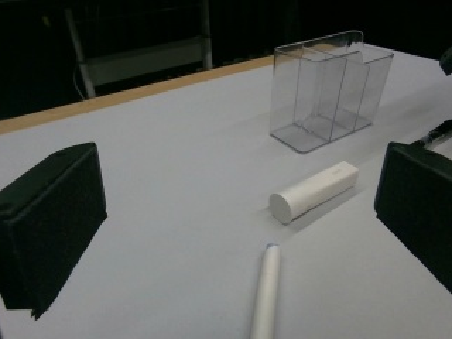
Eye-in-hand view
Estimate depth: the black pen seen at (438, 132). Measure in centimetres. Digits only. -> 35
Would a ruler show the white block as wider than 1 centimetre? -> yep
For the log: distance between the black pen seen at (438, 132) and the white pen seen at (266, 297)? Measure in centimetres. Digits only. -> 30
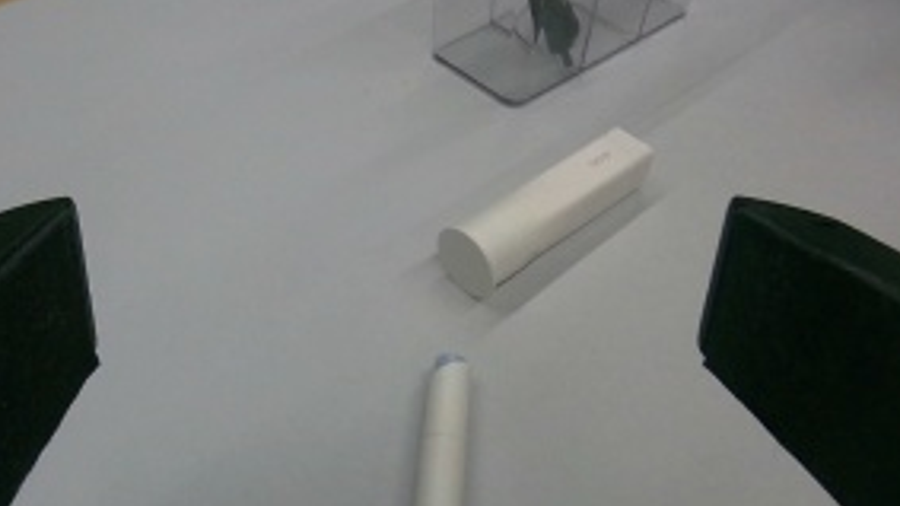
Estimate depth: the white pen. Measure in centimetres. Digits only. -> 19
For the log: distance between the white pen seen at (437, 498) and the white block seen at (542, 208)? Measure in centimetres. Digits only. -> 11
